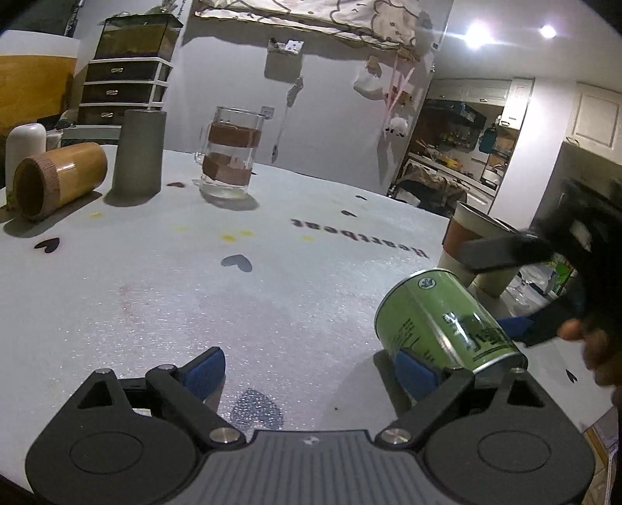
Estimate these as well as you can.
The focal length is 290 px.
How far away from the viewer does the surface at (305, 63) sit?
=> 965 mm
Camera distance of the surface at (406, 408)?
=> 167 mm
What's the length of the vector from the surface at (507, 263) to the surface at (426, 86)?
=> 1404 mm
Pick the farther one: the surface at (415, 209) or the surface at (219, 89).
=> The surface at (219, 89)
What depth would a depth sensor at the camera report for the surface at (426, 86)?
=> 1052 mm
Depth-wise, the surface at (507, 263) or the surface at (195, 53): which comes first?
=> The surface at (507, 263)
Measure the straight-line distance from the surface at (305, 63) to the surface at (195, 53).
=> 474 mm
